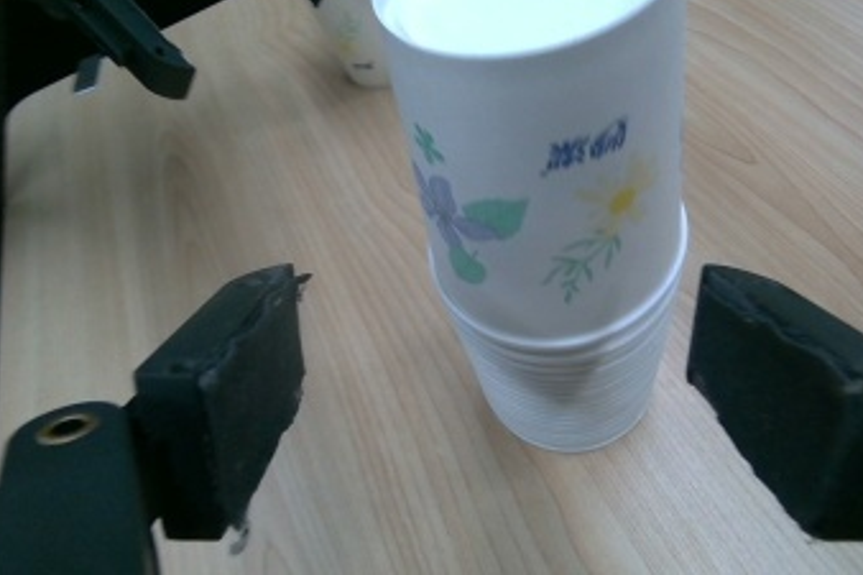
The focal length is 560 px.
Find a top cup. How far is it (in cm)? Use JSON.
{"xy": [537, 47], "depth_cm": 8.3}
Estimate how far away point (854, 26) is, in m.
0.313
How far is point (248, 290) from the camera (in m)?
0.084
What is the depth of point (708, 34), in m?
0.335
